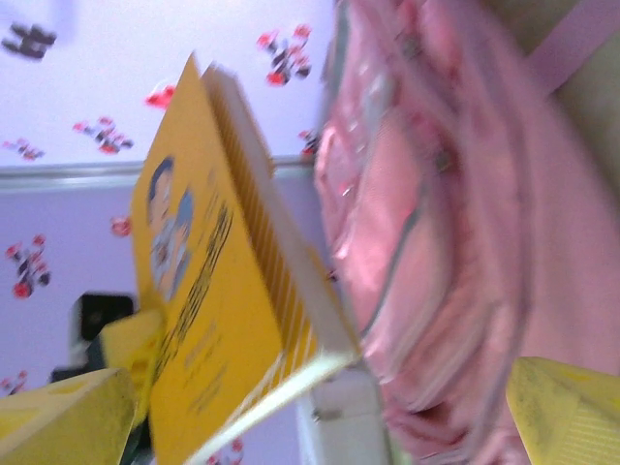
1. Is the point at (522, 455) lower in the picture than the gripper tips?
yes
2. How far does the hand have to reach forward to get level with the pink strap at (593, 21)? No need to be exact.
about 127 mm
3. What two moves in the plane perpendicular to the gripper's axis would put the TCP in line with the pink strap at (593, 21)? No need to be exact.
right: 127 mm, then up: 88 mm
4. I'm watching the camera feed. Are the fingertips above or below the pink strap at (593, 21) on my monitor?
below
